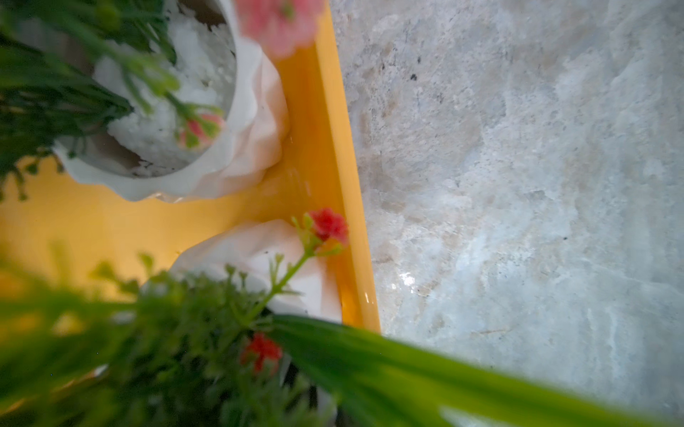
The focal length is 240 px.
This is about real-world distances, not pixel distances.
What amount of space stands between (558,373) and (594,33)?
0.243 m

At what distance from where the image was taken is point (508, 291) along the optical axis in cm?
19.2

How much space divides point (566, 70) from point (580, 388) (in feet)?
0.782

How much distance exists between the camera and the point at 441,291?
19.1 centimetres

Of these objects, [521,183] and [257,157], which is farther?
[521,183]

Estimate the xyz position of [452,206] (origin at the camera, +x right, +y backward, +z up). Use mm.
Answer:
(95, -181, 5)

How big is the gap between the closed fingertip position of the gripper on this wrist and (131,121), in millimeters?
118

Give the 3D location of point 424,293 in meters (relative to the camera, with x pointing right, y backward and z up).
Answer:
(0.077, -0.191, -0.060)

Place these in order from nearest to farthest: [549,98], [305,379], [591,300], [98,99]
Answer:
[305,379]
[98,99]
[549,98]
[591,300]

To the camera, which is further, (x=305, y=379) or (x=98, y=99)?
(x=98, y=99)

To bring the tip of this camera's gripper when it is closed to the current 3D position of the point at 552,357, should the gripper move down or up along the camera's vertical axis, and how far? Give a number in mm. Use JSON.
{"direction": "down", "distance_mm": 61}

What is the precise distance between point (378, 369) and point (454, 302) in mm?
153

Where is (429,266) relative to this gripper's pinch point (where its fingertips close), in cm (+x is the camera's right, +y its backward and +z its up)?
(7.9, -9.2, 1.2)

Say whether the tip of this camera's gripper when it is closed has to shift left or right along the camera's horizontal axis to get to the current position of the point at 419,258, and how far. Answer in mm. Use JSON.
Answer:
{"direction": "right", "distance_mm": 71}

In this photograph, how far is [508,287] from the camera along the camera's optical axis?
0.627ft

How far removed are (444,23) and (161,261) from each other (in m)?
0.255

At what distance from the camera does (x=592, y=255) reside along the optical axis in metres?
0.189

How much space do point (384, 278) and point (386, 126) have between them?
107 mm

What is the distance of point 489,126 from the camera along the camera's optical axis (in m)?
0.173

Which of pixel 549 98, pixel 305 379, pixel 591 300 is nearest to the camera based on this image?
pixel 305 379

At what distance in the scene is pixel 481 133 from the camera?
17.4cm

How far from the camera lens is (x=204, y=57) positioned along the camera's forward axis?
3.89 inches

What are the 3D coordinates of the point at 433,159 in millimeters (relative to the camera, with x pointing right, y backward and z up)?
(77, -176, 37)

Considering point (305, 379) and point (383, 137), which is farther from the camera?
point (383, 137)

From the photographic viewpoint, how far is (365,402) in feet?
0.215

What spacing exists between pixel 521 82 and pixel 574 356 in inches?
8.31

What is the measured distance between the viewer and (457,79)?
0.168 metres
